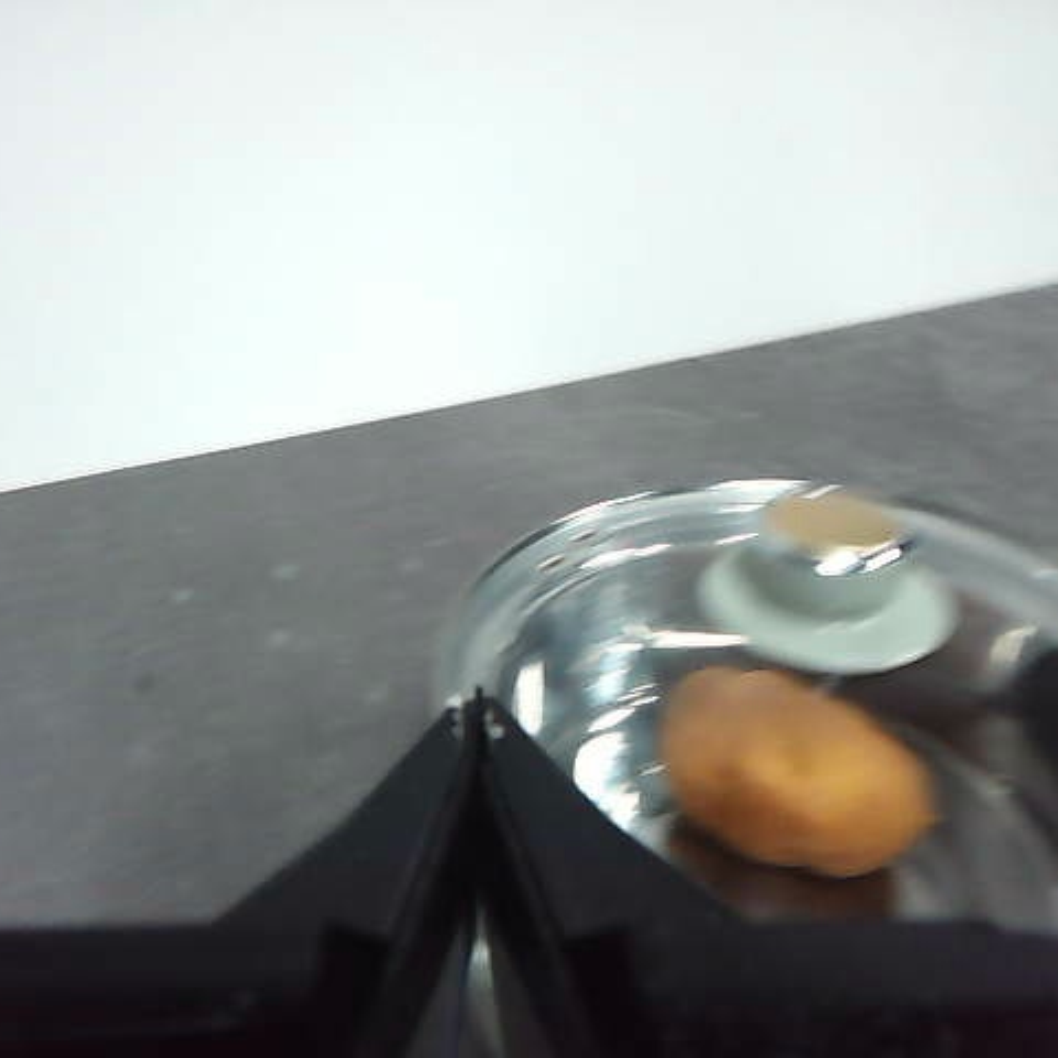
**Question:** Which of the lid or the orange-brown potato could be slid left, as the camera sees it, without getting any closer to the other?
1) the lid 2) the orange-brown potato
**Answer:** 2

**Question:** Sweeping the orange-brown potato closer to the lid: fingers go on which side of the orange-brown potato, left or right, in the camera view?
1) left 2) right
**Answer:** 1

